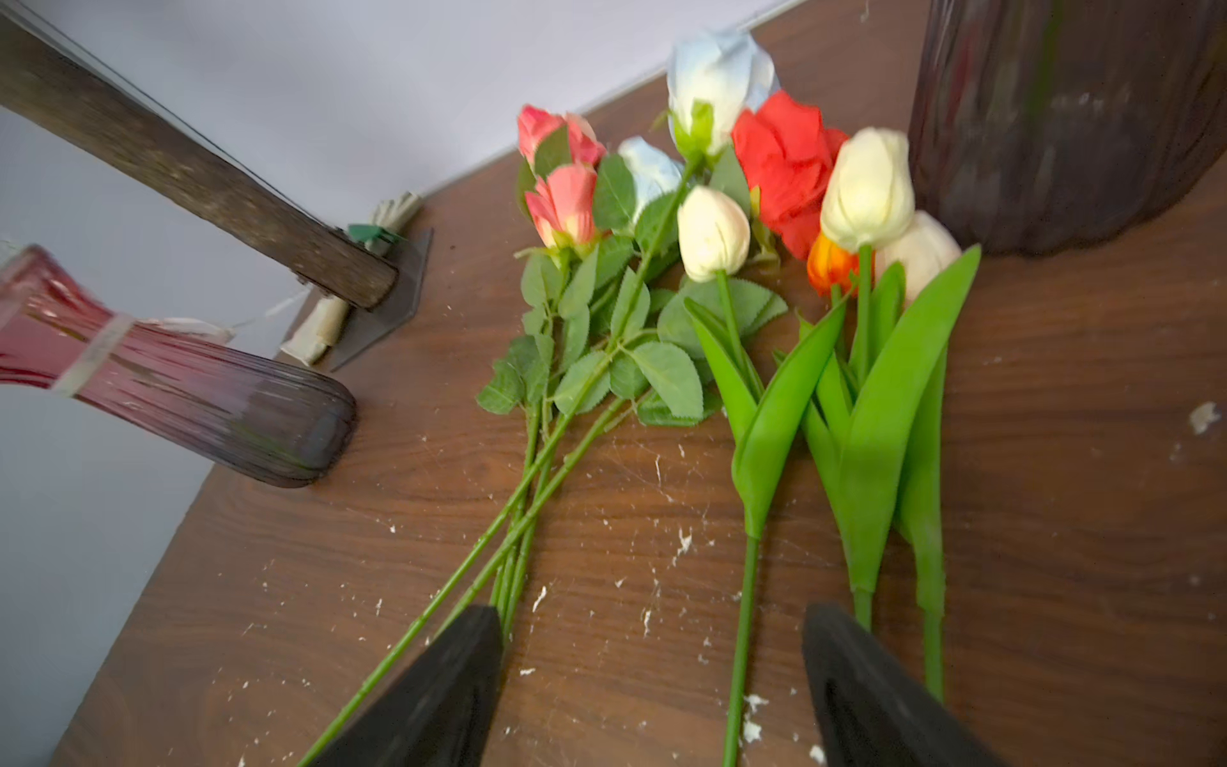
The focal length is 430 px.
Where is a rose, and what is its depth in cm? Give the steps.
Location: (722, 73)
Edge pixels: (669, 98), (775, 90)
Span in the image = sqrt((775 - 669)^2 + (98 - 90)^2) = 106 px
True span: about 6.4 cm
Depth = focal length * true span / span in the image = 430 * 6.4 / 106 = 26.0 cm
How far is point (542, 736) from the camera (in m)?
0.20
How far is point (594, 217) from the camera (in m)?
0.31
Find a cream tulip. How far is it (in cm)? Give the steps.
Location: (713, 225)
Edge pixels: (710, 189), (717, 271)
Span in the image = sqrt((717 - 710)^2 + (271 - 189)^2) = 82 px
True span: about 4.1 cm
Depth = focal length * true span / span in the image = 430 * 4.1 / 82 = 21.5 cm
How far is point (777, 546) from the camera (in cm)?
19.2
